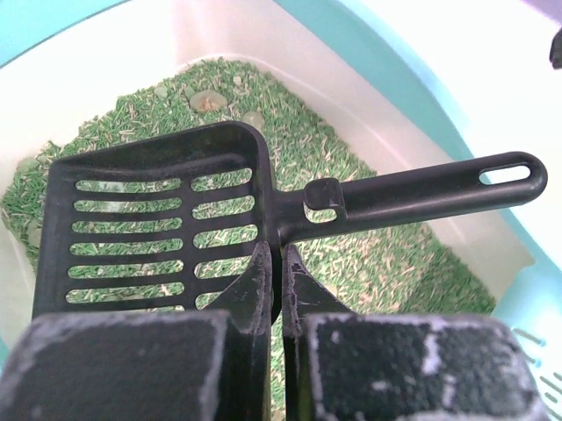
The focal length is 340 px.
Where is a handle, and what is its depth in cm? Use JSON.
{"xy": [443, 190], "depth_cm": 13.9}
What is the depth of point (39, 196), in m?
0.30
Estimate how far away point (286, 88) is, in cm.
36.3
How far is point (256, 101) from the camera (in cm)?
34.8
